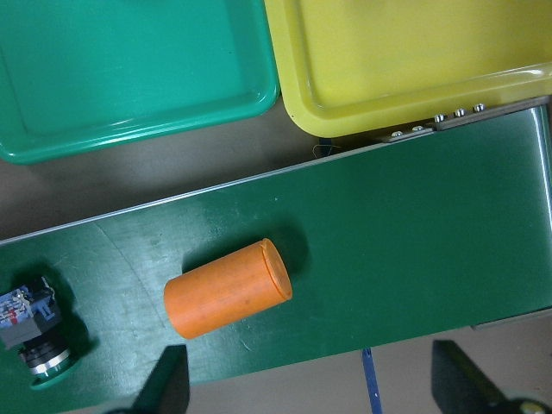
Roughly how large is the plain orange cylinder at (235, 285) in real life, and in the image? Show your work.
Real size ~ 8.6 cm
Endpoints: (168, 315), (284, 265)
Apparent size = sqrt((284 - 168)**2 + (315 - 265)**2) = 126 px
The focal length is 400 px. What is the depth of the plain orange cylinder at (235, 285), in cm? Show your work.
Distance = focal length * real size / apparent size = 400 * 8.6 / 126 = 27.3 cm
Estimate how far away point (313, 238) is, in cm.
29.7
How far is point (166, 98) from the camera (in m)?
0.346
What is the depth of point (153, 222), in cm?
29.9
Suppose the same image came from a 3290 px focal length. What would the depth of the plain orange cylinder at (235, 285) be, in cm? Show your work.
Distance = focal length * real size / apparent size = 3290 * 8.6 / 126 = 224.6 cm
